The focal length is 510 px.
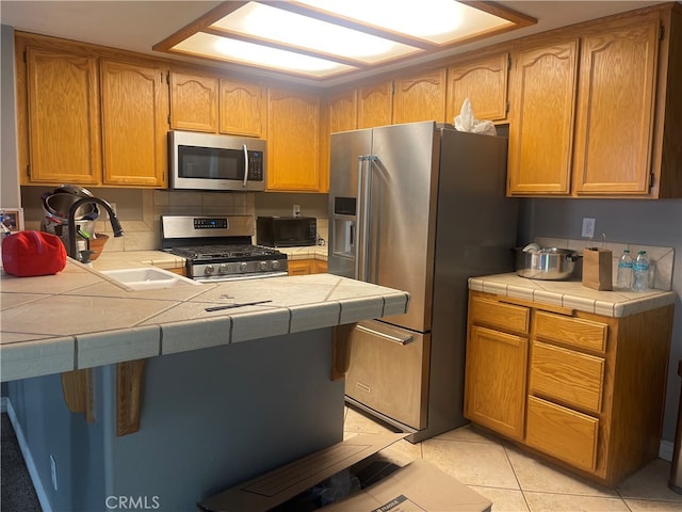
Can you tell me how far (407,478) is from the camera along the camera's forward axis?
4.53ft

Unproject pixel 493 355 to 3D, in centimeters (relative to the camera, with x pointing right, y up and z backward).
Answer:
(84, -55, -284)

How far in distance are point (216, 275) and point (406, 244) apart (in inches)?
54.0

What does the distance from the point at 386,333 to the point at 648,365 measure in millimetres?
1356

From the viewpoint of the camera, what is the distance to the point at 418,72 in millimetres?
3455

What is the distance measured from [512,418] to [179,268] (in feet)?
7.36

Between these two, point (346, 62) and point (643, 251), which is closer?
point (643, 251)

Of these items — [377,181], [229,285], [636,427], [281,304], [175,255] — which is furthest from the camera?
[175,255]

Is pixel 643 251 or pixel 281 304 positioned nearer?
pixel 281 304

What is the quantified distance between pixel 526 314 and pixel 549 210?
0.84m

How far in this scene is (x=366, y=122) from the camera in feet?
12.8

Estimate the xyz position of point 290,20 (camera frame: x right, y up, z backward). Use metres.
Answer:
(-0.25, 1.17, -2.56)

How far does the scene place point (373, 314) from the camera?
136 centimetres

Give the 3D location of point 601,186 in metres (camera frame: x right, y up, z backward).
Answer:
(1.31, 0.35, -2.60)

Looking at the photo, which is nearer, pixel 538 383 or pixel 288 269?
pixel 538 383

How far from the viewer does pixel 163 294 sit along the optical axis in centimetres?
135

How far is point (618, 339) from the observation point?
2.32m

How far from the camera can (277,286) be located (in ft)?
4.92

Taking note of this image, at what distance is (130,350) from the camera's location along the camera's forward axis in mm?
996

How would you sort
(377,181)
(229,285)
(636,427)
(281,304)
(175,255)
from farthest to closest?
1. (175,255)
2. (377,181)
3. (636,427)
4. (229,285)
5. (281,304)

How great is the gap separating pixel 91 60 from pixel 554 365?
128 inches

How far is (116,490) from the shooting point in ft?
3.96

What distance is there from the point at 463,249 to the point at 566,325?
0.70 metres
